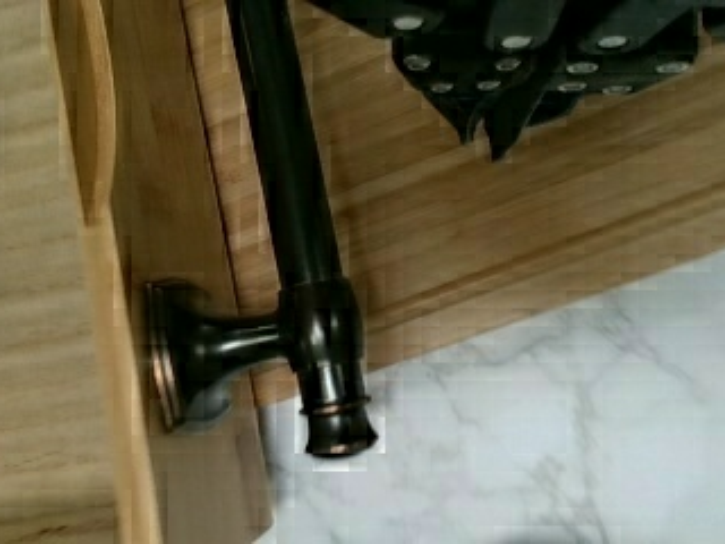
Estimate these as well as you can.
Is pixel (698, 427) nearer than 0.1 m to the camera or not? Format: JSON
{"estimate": false}
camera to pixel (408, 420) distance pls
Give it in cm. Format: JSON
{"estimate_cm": 31.5}
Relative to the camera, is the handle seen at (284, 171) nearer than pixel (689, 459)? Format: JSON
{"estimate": true}
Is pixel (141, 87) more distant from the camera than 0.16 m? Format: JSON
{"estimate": true}
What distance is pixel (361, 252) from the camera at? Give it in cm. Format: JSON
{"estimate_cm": 31.1}
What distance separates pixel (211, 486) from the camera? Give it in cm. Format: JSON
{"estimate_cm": 24.7}
